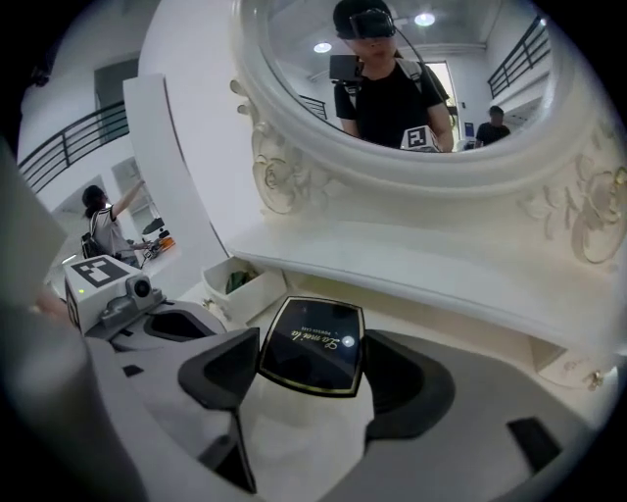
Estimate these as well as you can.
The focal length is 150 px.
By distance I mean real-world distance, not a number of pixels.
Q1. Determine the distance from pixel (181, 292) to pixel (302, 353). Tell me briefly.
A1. distance from pixel (181, 292) to pixel (302, 353) is roughly 103 cm

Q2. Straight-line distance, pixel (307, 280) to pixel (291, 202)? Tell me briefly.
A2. distance from pixel (307, 280) to pixel (291, 202) is roughly 16 cm

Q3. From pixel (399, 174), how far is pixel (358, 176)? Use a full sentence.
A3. Measured point to point, pixel (399, 174) and pixel (358, 176) are 5 cm apart.

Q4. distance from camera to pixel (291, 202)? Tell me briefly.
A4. Pixel (291, 202) has a depth from the camera of 29 cm.

